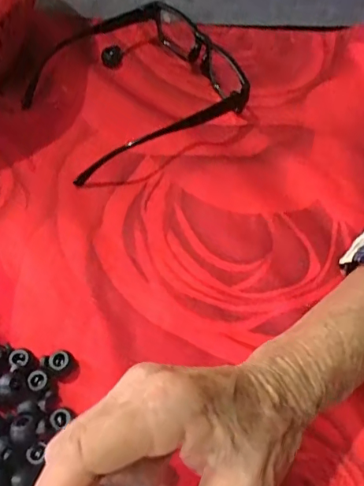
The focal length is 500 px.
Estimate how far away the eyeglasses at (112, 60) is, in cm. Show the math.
Endpoints: (22, 109), (198, 27)
Physical span ≈ 15.4 cm
Apparent span = √((198 − 22)² + (109 − 27)²) = 194 px
Depth = focal length × physical span / apparent span = 500 × 15.4 / 194 = 39.7 cm
